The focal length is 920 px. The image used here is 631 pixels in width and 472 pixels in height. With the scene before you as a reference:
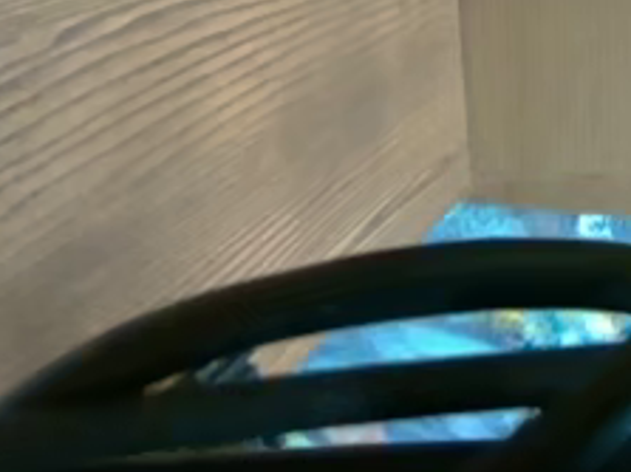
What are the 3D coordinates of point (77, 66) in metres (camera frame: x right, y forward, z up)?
(-0.110, 0.434, 0.080)

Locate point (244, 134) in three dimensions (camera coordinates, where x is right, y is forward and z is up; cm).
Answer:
(-4.1, 55.5, 6.2)

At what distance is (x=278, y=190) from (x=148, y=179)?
125mm

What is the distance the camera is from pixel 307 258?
633 mm

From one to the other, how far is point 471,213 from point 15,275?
0.559m

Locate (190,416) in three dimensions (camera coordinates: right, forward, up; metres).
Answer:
(-0.013, 0.103, -0.019)

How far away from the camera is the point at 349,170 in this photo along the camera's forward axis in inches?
26.50

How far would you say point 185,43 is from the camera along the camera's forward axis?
0.498 meters

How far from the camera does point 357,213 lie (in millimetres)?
688

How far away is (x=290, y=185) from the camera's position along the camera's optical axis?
0.605m

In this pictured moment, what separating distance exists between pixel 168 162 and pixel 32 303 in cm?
10.7

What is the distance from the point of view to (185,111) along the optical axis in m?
0.505

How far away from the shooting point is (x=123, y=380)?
0.110 metres

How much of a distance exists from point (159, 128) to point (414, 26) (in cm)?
32.2

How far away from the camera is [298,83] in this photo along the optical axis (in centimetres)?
59.9

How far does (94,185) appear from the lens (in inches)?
17.81

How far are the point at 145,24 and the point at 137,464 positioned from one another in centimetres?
39.7

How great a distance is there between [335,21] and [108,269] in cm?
25.9
